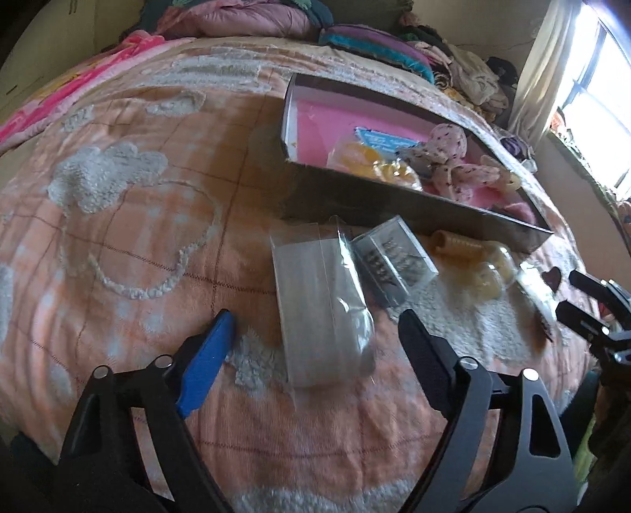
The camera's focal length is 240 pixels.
1. Checking: how far is the point at column 282, row 401 from my camera right now? Answer in cm. A rough figure will do. Tell me briefly.
Depth: 9 cm.
2. How far away from the viewer does the point at column 249, row 435 sit? Answer in cm. A rough figure will do. Tell me briefly.
The depth is 8 cm.
3. Is the gap between the camera and the point at column 159, row 337 smaller than 14 cm?
Yes
4. So how far away from us is the point at column 193, row 307 in this picture? Answer in cm. A rough figure will do. Tell me briefly.
The depth is 10 cm.
5. how far apart the point at column 249, row 435 and the point at column 282, row 53
Answer in cm. A rough figure will do. Tell me briefly.
approx 69 cm
6. Tell me how far into the scene the point at column 282, row 53 sits, measured from the camera. Answer in cm. A rough figure will do. Tell me briefly.
Roughly 45 cm.
